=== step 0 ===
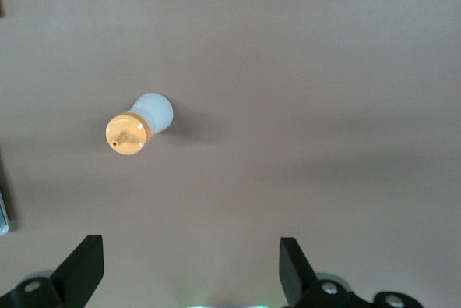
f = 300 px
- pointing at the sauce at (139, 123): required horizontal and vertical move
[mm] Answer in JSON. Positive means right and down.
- {"right_mm": -81, "down_mm": -47}
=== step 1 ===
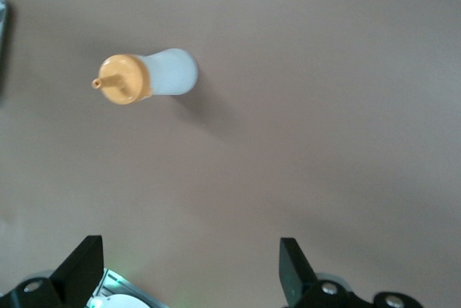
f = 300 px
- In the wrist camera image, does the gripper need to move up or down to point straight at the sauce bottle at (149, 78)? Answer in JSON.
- {"estimate": "up"}
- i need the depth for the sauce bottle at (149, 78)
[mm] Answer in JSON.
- {"estimate_mm": 330}
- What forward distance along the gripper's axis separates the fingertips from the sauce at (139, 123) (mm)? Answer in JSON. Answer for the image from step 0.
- {"estimate_mm": 223}
